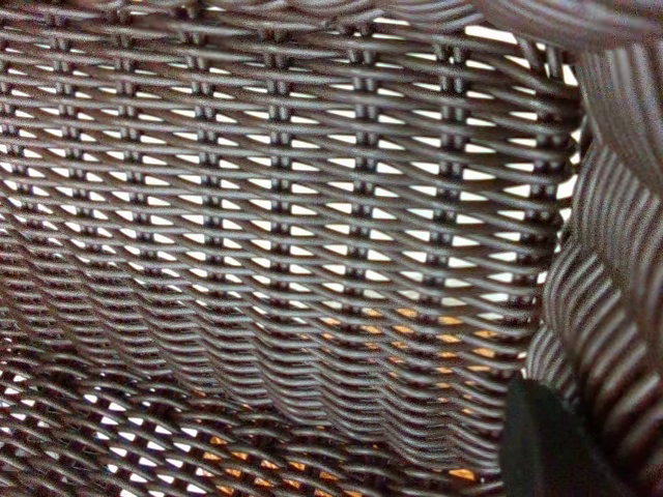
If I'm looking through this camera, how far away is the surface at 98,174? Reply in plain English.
It's about 22.2 cm away.
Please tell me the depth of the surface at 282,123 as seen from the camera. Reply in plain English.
Close to 18.3 cm.
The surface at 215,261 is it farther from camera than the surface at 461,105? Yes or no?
yes
